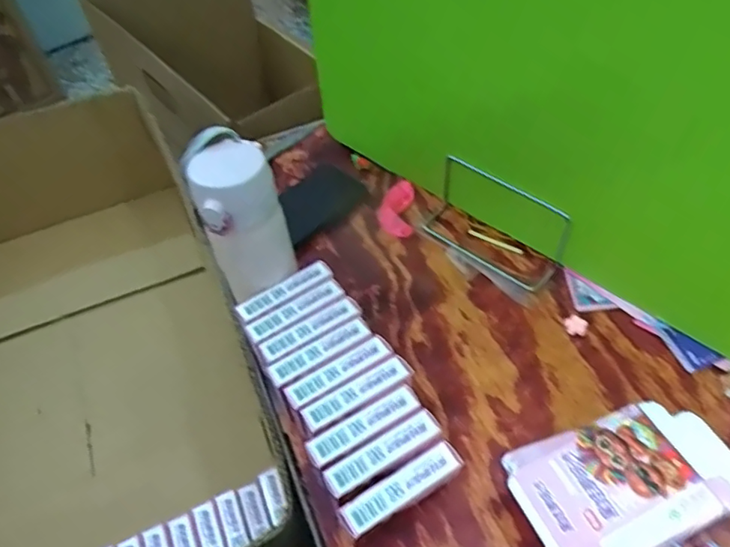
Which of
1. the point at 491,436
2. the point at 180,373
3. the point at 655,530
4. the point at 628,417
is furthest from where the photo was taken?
the point at 180,373

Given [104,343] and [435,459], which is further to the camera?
[104,343]

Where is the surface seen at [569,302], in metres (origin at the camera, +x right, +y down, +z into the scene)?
(0.203, 0.029, 0.573)

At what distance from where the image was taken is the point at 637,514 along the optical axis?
0.40 metres

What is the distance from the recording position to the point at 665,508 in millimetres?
402

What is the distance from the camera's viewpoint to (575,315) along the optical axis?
565mm

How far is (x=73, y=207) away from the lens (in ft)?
3.63

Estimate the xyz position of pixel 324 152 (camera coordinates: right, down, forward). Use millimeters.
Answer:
(-52, -157, 751)

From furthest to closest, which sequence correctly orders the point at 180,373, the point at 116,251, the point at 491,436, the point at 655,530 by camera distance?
the point at 116,251
the point at 180,373
the point at 491,436
the point at 655,530

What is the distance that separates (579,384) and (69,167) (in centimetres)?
87.0

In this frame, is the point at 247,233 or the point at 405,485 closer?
the point at 405,485

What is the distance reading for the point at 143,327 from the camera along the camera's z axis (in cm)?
89.1

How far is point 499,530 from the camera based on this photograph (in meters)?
0.46

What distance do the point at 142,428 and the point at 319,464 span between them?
471mm

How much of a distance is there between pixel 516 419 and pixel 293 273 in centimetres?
24.1

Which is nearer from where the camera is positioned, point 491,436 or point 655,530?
point 655,530

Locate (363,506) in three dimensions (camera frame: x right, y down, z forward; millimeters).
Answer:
(-1, 162, 404)

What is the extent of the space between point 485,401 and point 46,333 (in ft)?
2.21

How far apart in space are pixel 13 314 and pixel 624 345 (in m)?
0.82

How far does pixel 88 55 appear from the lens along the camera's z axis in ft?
6.59

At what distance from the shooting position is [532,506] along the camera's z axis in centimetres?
42.5

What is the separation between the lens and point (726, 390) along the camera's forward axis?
508 mm

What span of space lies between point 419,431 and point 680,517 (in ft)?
0.61
